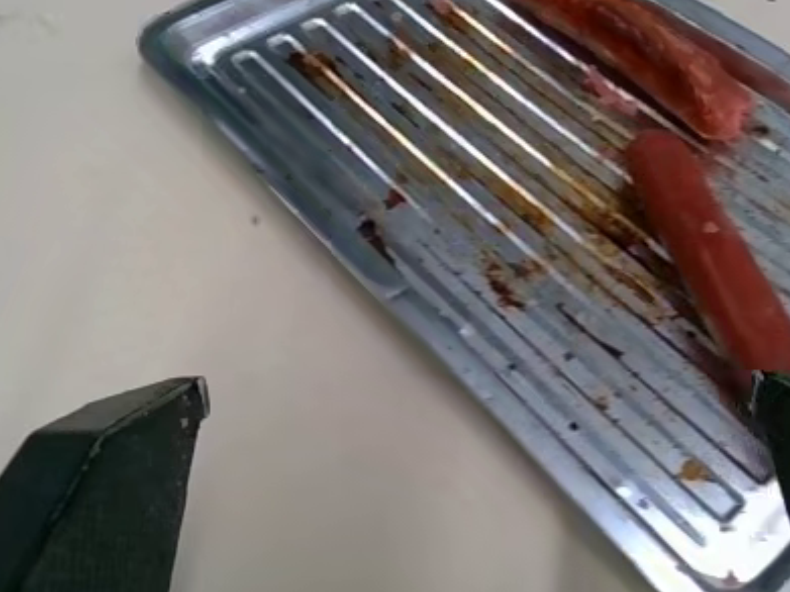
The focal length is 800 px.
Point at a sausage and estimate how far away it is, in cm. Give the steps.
Location: (619, 29)
Edges: (612, 65), (651, 9)
Span in the image = √((651 − 612)² + (65 − 9)²) = 68 px
Physical span ≈ 2.0 cm
Distance from the camera = focal length × physical span / span in the image = 800 × 2.0 / 68 = 23.5 cm
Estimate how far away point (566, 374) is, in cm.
18.6
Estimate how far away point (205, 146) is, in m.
0.229
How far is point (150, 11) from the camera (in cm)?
26.1
